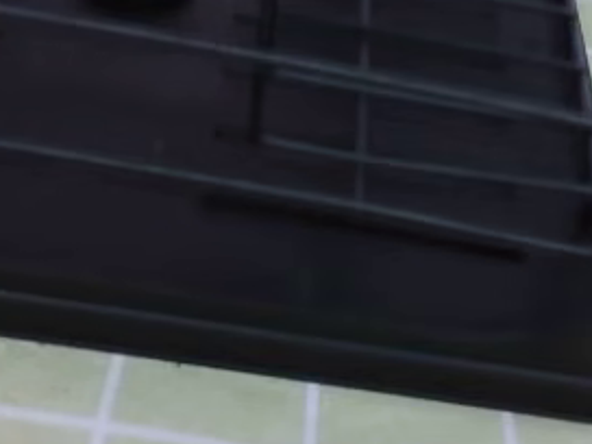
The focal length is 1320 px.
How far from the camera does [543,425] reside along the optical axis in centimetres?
34.9

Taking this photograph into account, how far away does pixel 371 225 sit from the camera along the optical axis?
37.7cm

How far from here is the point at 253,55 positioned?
31.9cm

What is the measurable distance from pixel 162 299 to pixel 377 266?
0.203ft

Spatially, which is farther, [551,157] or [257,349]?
[551,157]

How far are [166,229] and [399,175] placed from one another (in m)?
0.076

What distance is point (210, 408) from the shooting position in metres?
0.332

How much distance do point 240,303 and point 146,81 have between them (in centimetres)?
9.4

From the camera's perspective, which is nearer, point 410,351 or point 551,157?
point 410,351

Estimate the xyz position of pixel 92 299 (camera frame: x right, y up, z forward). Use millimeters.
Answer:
(-52, -20, 340)

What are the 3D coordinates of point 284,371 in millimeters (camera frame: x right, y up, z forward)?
(-3, -39, 344)

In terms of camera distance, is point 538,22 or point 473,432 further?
point 538,22

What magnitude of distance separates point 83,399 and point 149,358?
2.2 cm

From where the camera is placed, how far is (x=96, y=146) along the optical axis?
0.383 metres

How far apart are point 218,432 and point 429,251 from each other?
85 mm

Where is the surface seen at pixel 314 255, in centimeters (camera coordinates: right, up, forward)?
(0.5, -0.9, 36.5)

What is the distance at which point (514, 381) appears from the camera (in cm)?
34.7

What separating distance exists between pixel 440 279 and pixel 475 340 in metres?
0.023

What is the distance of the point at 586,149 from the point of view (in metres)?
0.414

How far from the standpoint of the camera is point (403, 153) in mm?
404

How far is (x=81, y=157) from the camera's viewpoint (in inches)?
13.98
